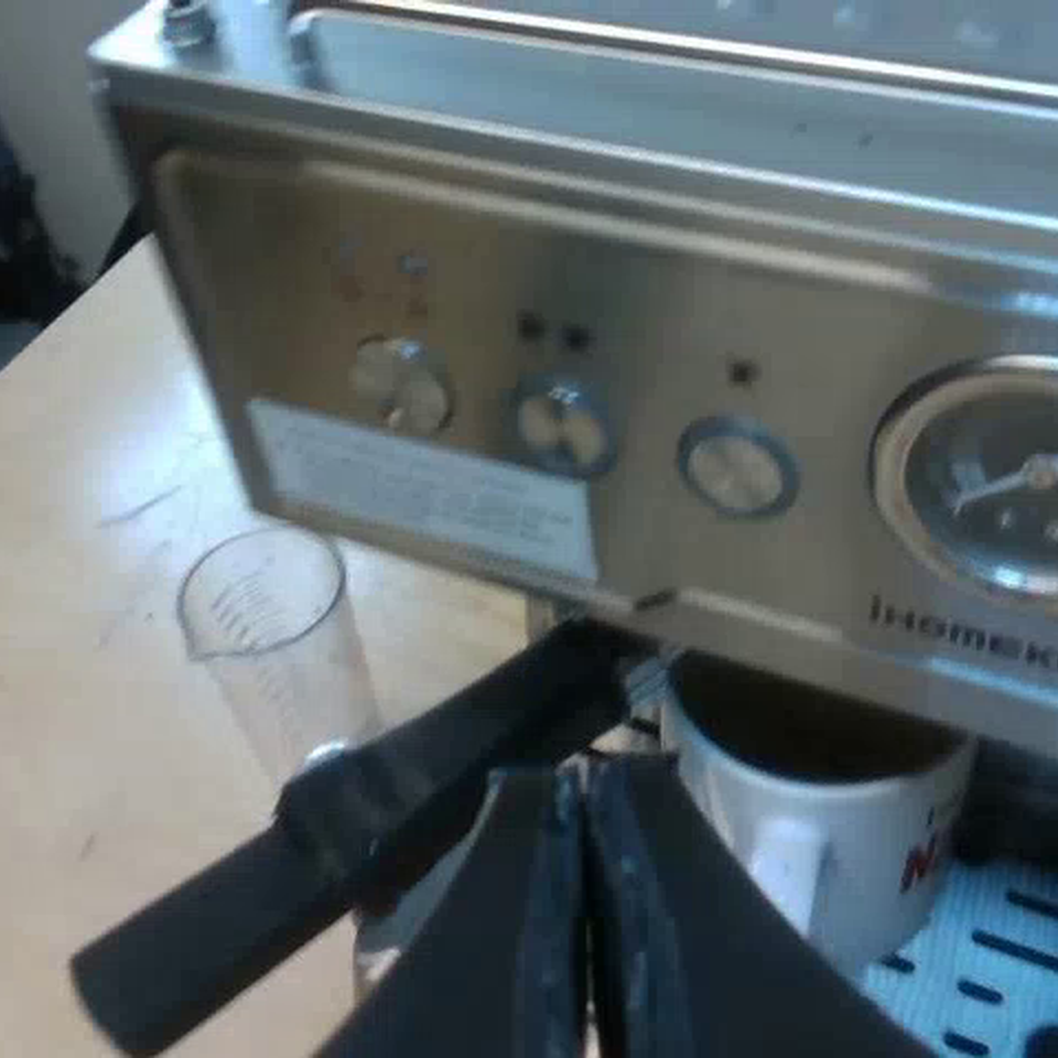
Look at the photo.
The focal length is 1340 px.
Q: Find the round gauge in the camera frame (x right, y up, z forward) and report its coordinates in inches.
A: 2.6, 0.4, 7.4
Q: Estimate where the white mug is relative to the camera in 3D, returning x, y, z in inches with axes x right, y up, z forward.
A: 2.3, -2.2, 12.2
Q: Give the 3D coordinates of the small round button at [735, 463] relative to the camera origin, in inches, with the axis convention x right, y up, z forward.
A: 1.0, 0.5, 8.1
